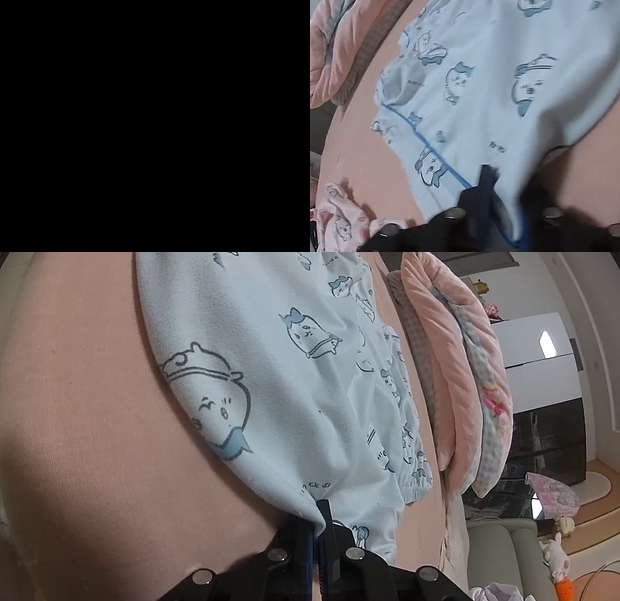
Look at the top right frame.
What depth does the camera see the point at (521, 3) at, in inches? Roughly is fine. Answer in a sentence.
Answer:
The point at (521, 3) lies at roughly 5 in from the camera.
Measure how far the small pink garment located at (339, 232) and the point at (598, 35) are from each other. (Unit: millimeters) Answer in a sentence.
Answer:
From the small pink garment located at (339, 232) to the point at (598, 35) it is 332 mm.
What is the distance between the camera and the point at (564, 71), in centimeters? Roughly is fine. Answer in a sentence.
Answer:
Seen from the camera, the point at (564, 71) lies at a depth of 9 cm.
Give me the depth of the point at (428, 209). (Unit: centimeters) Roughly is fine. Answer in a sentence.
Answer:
Looking through the camera, the point at (428, 209) is about 15 cm away.
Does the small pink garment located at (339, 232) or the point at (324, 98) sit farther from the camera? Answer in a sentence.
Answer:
Measured from the camera, the farther of the small pink garment located at (339, 232) and the point at (324, 98) is the point at (324, 98).
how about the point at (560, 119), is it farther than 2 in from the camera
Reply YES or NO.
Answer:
YES
